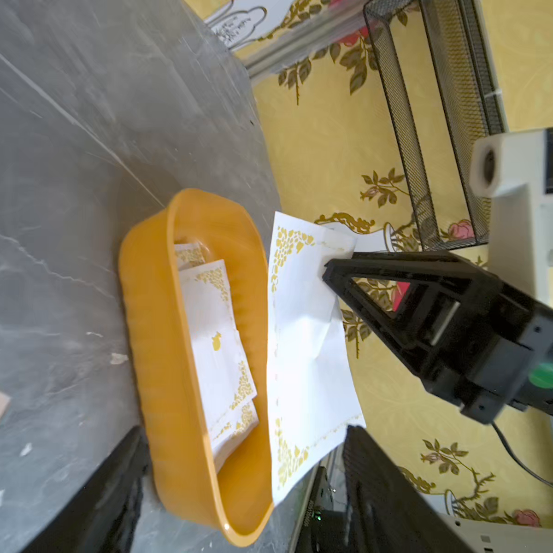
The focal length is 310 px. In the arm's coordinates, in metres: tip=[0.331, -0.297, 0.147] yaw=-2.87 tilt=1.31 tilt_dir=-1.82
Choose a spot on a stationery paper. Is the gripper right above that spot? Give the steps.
Stationery paper: pixel (312, 394)
Spot straight below the gripper: (0, 448)
Gap right in the image ≈ 0.120 m
Gap up in the image ≈ 0.031 m
Image right, in the arm's axes = (cos(yaw), sin(yaw)) = (cos(-2.87), sin(-2.87)) = (-0.963, -0.268)
Image up, in the arm's axes = (-sin(yaw), cos(yaw)) = (0.268, -0.963)
Move = gap right × image right + gap up × image up = 0.120 × (-0.963, -0.268) + 0.031 × (0.268, -0.963) = (-0.107, -0.062) m
New position = tip + move = (0.331, -0.297) + (-0.107, -0.062) = (0.224, -0.359) m
Length of the move = √((-0.107)² + (-0.062)²) = 0.124 m
Lined up (within 0.02 m)? 0.124 ≥ 0.02, so no
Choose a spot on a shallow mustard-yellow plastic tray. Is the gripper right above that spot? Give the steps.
Shallow mustard-yellow plastic tray: pixel (214, 214)
Spot straight below the gripper: (0, 448)
Gap right in the image ≈ 0.089 m
Gap up in the image ≈ 0.179 m
Image right, in the arm's axes = (cos(yaw), sin(yaw)) = (cos(-2.87), sin(-2.87)) = (-0.963, -0.268)
Image up, in the arm's axes = (-sin(yaw), cos(yaw)) = (0.268, -0.963)
Move = gap right × image right + gap up × image up = 0.089 × (-0.963, -0.268) + 0.179 × (0.268, -0.963) = (-0.038, -0.196) m
New position = tip + move = (0.331, -0.297) + (-0.038, -0.196) = (0.293, -0.493) m
Length of the move = √((-0.038)² + (-0.196)²) = 0.200 m
Lined up (within 0.02 m)? 0.200 ≥ 0.02, so no
